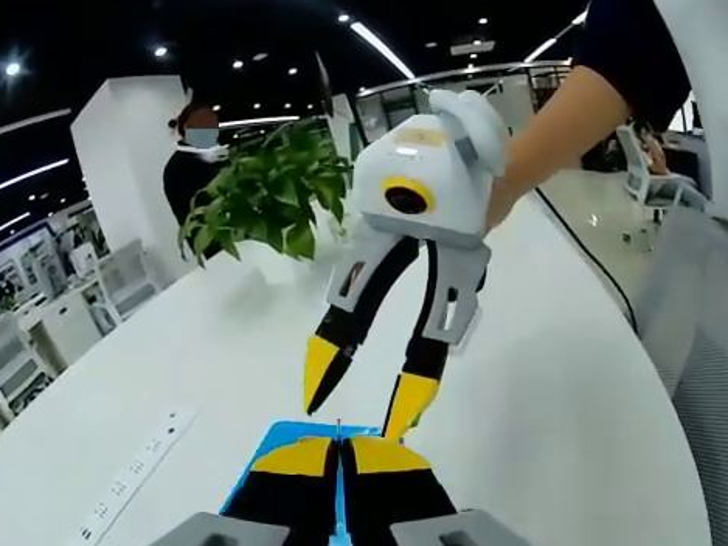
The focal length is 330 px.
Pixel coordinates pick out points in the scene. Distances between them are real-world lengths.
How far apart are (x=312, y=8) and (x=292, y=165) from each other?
3566 mm

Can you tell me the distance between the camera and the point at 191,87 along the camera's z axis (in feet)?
11.34

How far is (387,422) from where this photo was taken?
16.7 cm

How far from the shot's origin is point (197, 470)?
0.28 m

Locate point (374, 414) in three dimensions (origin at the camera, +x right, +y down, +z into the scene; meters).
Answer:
(0.013, 0.148, 0.320)

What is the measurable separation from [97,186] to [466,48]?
5.92 metres

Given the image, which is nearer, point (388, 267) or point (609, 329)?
point (388, 267)

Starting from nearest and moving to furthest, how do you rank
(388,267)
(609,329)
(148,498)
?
(388,267), (148,498), (609,329)

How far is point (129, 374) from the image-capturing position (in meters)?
0.50

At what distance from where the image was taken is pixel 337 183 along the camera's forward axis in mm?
657

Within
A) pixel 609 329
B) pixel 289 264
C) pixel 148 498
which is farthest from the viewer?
pixel 289 264

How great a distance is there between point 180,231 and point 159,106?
10.209ft

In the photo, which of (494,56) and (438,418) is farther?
(494,56)

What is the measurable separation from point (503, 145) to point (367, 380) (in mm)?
303

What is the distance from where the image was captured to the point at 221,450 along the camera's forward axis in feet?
0.99

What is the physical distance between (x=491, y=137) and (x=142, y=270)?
2753 millimetres

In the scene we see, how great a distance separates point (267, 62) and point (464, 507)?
4.98 meters

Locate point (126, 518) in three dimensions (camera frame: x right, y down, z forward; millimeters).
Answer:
(-251, 265, 204)

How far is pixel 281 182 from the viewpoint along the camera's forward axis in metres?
0.57

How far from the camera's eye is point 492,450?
24.1cm

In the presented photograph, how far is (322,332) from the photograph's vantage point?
0.20m

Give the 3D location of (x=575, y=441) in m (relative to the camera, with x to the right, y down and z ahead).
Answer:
(0.191, 0.144, 0.216)

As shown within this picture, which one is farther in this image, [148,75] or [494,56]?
[494,56]
